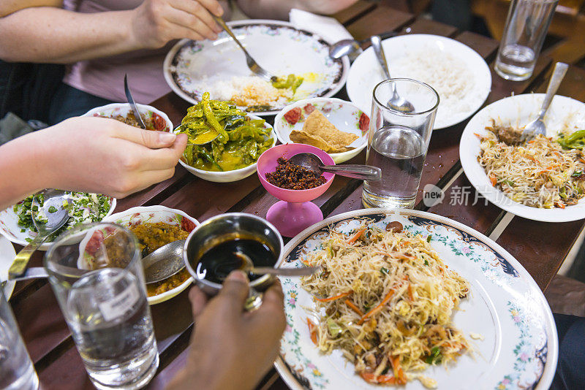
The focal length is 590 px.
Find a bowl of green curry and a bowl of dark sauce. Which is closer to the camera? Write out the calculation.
Bowl of green curry: at (223, 141), depth ≈ 70.4 cm
Bowl of dark sauce: at (226, 248), depth ≈ 53.5 cm
Depths: 53.5 < 70.4
Closer: bowl of dark sauce
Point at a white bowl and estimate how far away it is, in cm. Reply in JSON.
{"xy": [153, 218], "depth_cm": 64.0}
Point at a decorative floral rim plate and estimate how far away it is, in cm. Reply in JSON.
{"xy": [267, 54], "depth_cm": 94.4}
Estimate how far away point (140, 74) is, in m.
0.93
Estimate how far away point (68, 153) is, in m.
0.57
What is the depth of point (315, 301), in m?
0.58
